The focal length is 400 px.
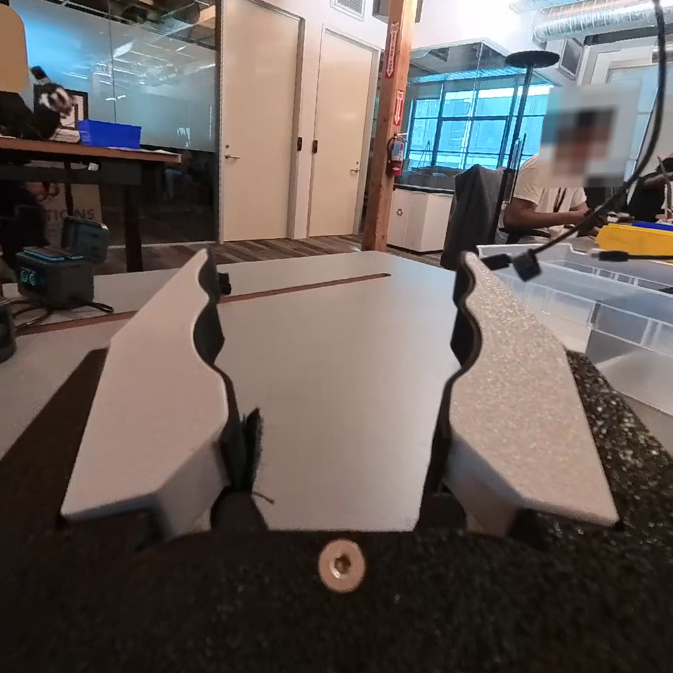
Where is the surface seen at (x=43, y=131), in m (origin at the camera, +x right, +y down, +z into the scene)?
(-1.108, -0.782, 1.420)

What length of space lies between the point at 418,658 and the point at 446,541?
0.013 meters

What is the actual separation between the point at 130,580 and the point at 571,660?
1.99 inches

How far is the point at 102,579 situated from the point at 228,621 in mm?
19

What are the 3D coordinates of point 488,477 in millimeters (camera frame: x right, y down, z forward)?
(25, 22, 68)

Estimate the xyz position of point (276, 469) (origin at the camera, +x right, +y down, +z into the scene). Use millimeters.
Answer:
(-35, 76, 247)

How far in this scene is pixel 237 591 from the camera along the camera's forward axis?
0.051 m

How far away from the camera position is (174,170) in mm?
3662

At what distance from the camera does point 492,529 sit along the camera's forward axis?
0.072 meters

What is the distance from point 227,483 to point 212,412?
0.013 metres

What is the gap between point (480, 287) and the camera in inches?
4.31

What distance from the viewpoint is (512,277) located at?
0.443m

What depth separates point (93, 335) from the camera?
380 mm

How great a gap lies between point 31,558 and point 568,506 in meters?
0.076

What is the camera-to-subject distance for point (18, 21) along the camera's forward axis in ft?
3.540

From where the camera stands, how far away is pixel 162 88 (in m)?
3.305

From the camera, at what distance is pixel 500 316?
3.92 inches

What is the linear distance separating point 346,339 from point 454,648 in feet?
1.265
